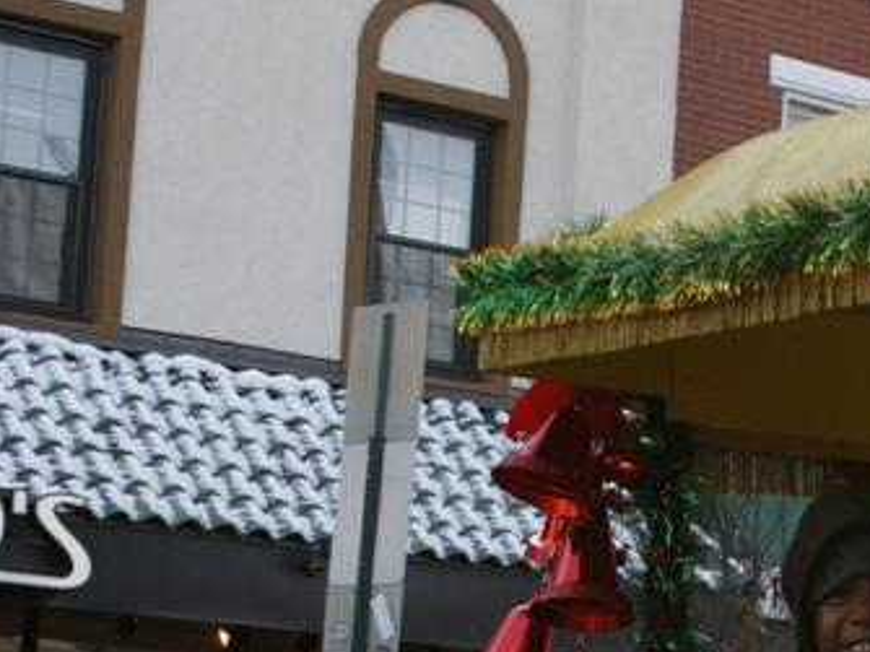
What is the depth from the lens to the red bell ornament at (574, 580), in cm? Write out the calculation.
Opposite edges: (579, 512), (579, 634)
True size parallel to the image plane: about 25.8 cm
Apparent size = 634 - 512 = 122 px
Focal length: about 2740 px
Depth = focal length * true size / apparent size = 2740 * 25.8 / 122 = 579.4 cm
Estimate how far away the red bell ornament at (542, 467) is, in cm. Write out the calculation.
Opposite edges: (495, 486), (586, 415)
True size parallel to the image plane: about 23.2 cm
Apparent size = sqrt((586 - 495)^2 + (486 - 415)^2) = 115 px
Depth = focal length * true size / apparent size = 2740 * 23.2 / 115 = 552.8 cm
